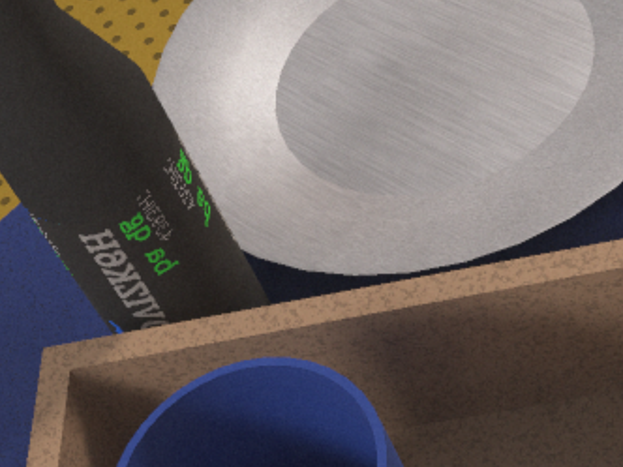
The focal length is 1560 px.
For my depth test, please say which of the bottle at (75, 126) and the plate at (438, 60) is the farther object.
the plate
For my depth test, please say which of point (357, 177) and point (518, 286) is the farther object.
point (357, 177)
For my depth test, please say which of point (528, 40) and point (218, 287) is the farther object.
point (528, 40)
